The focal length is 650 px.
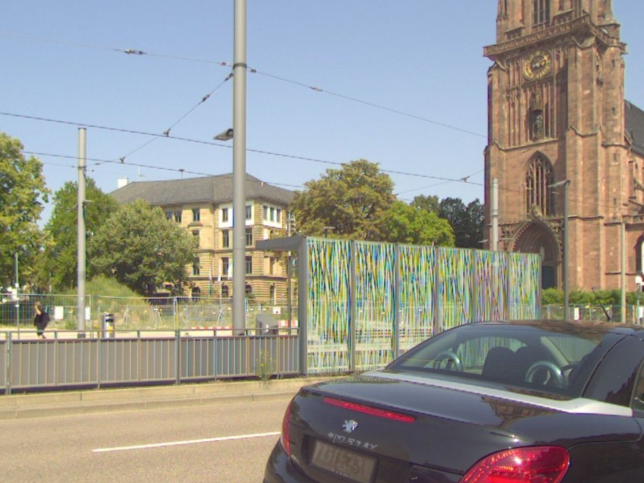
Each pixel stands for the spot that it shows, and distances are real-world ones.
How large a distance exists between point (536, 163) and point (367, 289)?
241ft

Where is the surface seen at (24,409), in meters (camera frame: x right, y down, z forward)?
(-4.31, 2.33, 8.85)

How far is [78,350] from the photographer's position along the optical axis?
32.8 ft

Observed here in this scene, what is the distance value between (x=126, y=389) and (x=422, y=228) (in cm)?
6427

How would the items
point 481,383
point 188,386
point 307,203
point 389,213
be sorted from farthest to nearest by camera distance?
point 307,203
point 389,213
point 188,386
point 481,383

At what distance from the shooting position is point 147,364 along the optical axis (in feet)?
35.2

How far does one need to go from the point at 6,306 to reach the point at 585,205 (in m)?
66.0

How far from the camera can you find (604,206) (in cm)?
8268

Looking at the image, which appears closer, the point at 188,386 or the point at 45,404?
the point at 45,404

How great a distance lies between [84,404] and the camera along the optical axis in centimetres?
944

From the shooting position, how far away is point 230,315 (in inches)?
470

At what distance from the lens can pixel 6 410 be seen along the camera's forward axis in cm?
871

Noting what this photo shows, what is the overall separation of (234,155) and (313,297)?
10.3ft

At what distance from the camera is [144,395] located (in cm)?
1012

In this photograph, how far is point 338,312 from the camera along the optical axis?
521 inches

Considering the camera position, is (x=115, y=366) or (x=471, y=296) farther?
(x=471, y=296)

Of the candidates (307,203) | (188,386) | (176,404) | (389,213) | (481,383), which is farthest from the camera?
(307,203)

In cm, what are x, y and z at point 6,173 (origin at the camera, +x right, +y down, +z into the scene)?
(-3157, -664, 6255)

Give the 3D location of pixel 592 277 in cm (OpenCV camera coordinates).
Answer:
(2975, 395, 7610)

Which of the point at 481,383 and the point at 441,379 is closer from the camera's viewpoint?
the point at 481,383

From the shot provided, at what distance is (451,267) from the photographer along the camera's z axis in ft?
50.5

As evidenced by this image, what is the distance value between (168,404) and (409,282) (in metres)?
6.44

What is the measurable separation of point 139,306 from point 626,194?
60.0 m
